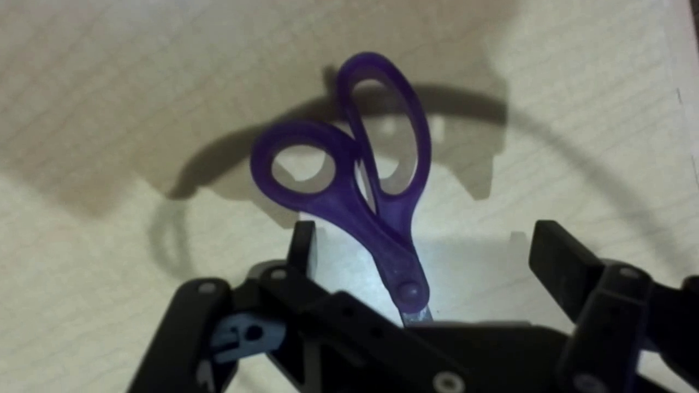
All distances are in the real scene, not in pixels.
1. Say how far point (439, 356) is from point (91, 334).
6.5 inches
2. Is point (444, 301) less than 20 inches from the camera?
yep
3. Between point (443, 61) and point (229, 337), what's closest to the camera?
point (229, 337)
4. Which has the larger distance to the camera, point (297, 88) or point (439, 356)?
point (297, 88)
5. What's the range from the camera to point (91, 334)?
6.9 inches
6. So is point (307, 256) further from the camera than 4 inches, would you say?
yep
